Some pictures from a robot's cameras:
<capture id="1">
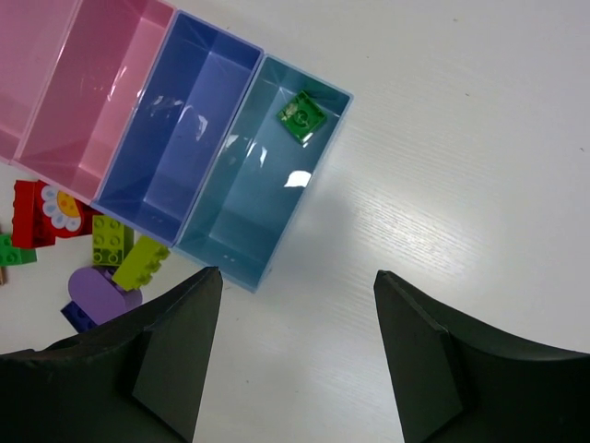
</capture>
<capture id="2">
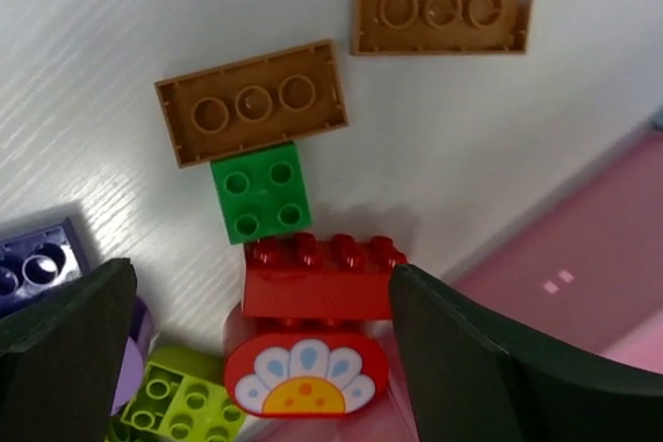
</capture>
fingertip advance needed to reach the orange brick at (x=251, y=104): 8cm
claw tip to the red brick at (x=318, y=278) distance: 5cm
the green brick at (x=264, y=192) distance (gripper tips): 5cm
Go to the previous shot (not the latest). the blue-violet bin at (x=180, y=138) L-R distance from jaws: left 11cm
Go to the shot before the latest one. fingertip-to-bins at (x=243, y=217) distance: 21cm
